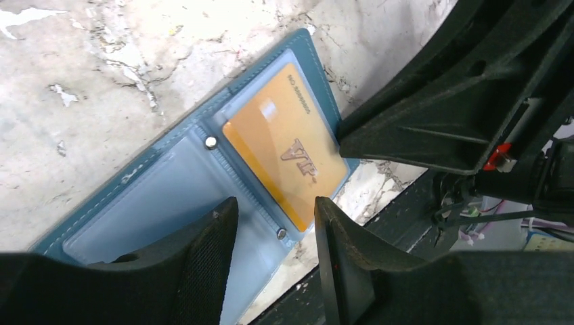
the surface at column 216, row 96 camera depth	13.8 cm
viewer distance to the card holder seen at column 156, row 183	12.6 cm
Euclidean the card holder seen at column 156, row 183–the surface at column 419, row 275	11.5 cm
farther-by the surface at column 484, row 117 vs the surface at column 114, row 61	4.9 cm
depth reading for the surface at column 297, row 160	17.1 cm
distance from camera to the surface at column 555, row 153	29.3 cm
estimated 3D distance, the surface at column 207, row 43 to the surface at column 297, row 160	7.7 cm
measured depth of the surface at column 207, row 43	13.3 cm
